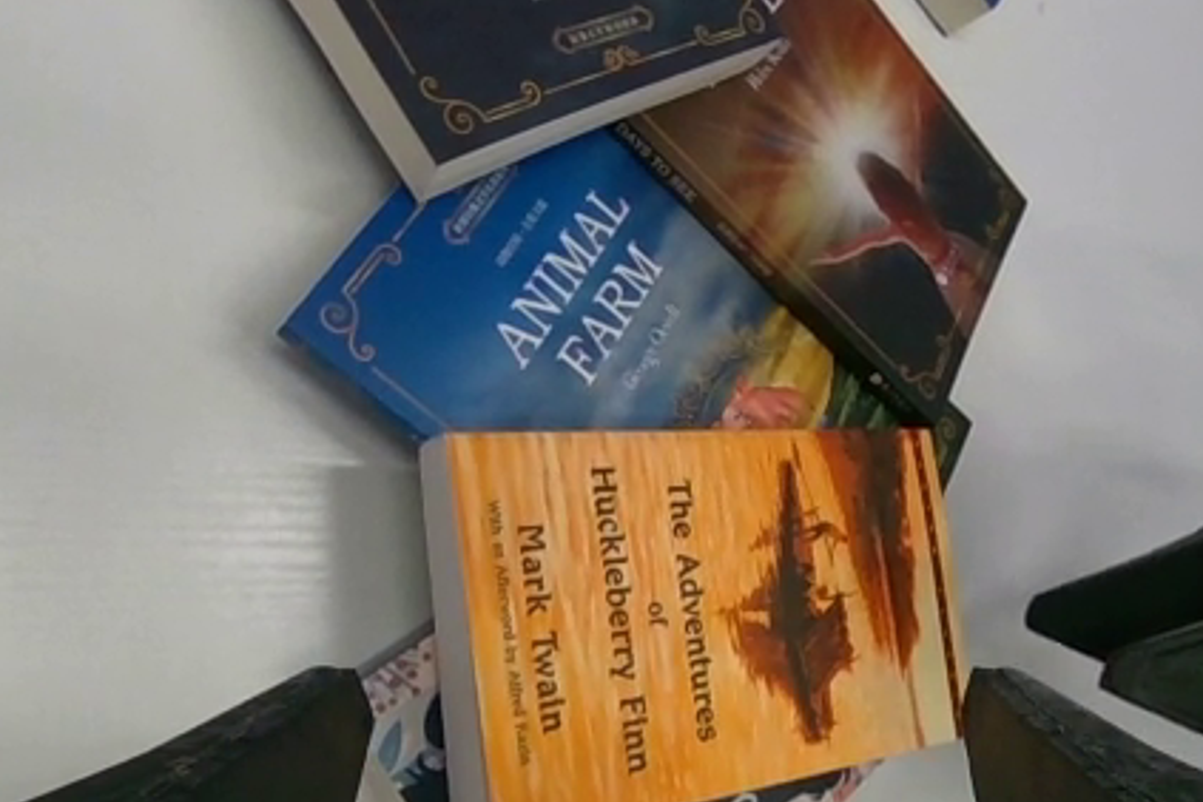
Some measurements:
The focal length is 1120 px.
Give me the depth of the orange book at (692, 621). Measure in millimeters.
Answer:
About 314 mm.
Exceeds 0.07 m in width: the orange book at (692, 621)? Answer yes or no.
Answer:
Yes.
